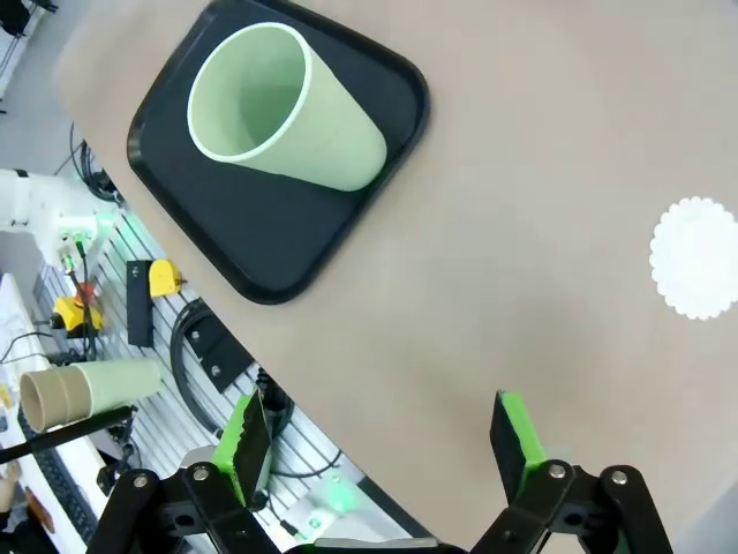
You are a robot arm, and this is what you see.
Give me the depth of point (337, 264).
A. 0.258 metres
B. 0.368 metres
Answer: B. 0.368 metres
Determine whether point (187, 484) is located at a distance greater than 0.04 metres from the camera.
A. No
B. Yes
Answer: B. Yes
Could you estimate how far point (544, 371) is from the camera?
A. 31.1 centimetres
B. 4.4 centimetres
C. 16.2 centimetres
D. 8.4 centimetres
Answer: A. 31.1 centimetres
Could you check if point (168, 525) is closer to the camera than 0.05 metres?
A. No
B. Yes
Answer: A. No
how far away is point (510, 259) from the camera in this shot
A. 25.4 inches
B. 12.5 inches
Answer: B. 12.5 inches
